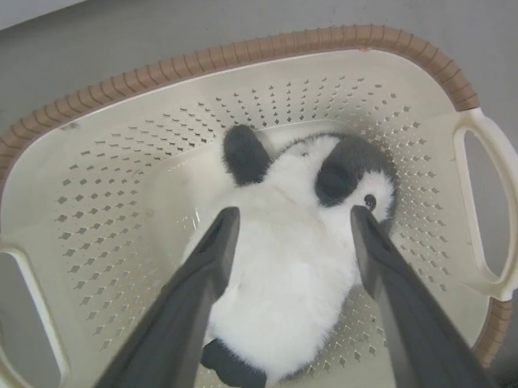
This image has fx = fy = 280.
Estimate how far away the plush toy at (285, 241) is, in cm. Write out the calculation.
Actual size ≈ 20.6 cm
Edge pixels: (236, 386), (323, 133)
Apparent size = √((323 - 236)² + (386 - 133)²) = 268 px
Depth = focal length × actual size / apparent size = 280 × 20.6 / 268 = 21.5 cm
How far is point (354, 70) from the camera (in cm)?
18.3
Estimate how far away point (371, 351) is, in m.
0.22
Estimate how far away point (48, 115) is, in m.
0.16
